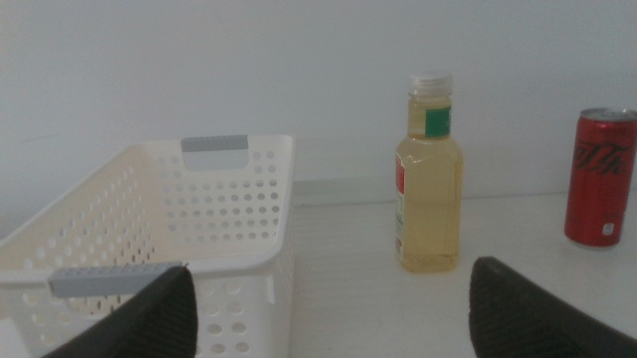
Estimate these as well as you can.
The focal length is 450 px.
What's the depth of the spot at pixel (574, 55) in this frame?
57.3 centimetres
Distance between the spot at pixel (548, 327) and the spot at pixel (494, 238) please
48.7 centimetres
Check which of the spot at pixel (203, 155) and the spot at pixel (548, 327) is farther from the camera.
The spot at pixel (203, 155)
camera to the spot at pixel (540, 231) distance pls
54.9 centimetres
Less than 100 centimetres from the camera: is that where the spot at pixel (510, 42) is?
Yes
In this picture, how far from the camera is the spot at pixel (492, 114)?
60.1 centimetres
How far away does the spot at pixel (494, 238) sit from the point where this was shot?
53.9 centimetres
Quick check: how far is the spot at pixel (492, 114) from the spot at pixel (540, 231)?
16.3 centimetres
